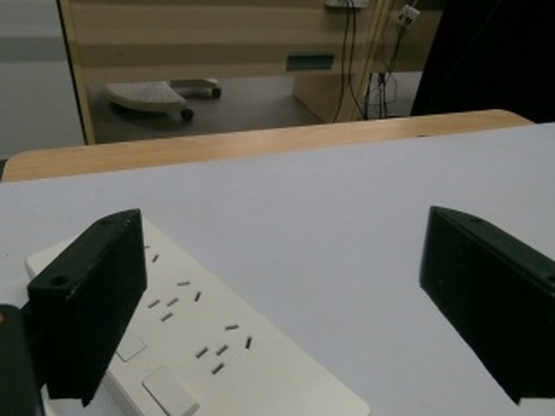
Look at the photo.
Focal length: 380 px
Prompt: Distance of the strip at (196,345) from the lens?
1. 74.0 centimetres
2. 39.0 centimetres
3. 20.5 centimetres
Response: 3. 20.5 centimetres

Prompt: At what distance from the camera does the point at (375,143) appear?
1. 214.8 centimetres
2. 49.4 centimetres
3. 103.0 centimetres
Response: 2. 49.4 centimetres

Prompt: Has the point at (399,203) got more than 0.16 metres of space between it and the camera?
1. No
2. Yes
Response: 2. Yes

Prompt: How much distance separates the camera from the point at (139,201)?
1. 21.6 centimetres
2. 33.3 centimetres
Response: 2. 33.3 centimetres

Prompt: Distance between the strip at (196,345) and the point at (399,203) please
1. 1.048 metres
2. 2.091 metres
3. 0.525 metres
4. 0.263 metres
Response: 4. 0.263 metres

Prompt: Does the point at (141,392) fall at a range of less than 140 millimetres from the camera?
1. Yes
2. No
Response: 2. No

